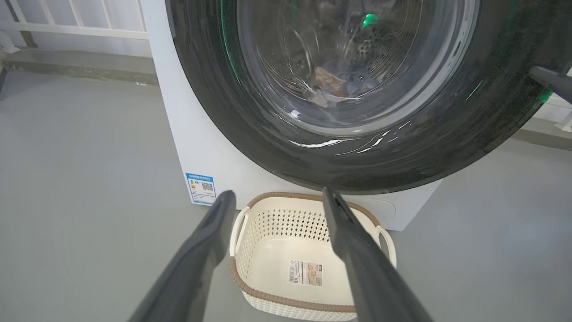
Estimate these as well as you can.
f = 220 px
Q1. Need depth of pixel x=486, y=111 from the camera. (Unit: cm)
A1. ~30.6 cm

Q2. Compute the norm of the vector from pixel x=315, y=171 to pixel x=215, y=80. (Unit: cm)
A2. ~23.9 cm

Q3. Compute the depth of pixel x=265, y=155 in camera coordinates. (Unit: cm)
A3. ~42.0 cm

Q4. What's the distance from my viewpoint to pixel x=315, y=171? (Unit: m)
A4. ~0.423 m

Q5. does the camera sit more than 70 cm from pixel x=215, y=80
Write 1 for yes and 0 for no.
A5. 0

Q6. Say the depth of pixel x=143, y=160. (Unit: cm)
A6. ~73.7 cm

